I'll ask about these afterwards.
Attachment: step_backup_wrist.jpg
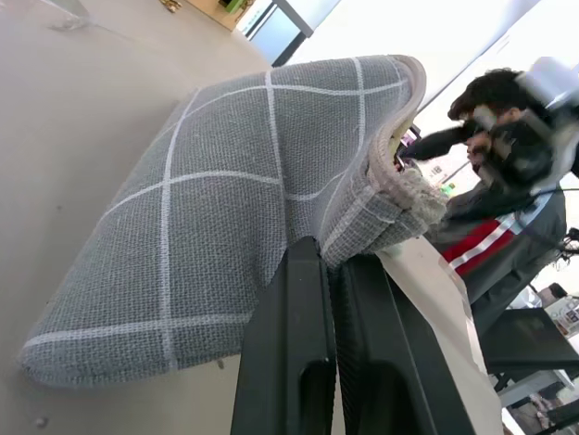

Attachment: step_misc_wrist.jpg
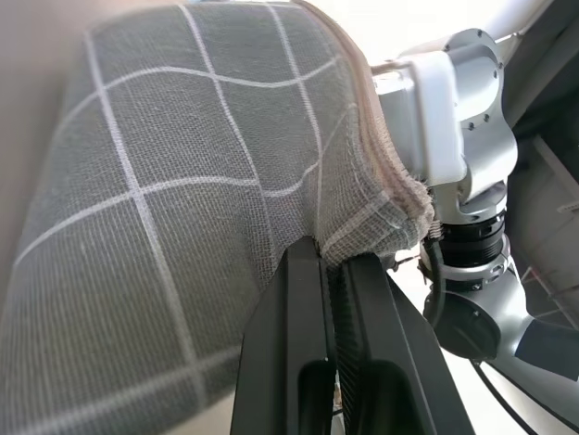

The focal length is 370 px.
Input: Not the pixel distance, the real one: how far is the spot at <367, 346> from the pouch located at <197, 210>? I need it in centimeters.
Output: 5.2 centimetres
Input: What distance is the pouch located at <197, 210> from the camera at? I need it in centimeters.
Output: 9.1 centimetres
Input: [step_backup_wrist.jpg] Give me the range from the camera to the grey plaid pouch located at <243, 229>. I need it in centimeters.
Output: 10.1 centimetres
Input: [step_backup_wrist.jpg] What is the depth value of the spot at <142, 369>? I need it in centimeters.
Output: 8.4 centimetres
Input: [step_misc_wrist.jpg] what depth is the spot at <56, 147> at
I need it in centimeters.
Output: 10.7 centimetres
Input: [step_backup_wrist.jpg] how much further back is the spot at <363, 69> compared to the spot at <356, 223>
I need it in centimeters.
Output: 6.6 centimetres
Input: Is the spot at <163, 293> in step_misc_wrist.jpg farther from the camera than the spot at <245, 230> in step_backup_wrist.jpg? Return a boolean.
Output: false
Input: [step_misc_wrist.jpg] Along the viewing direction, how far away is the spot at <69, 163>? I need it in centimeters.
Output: 9.9 centimetres
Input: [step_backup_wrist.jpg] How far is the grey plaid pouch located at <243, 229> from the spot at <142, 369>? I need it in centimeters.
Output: 4.2 centimetres
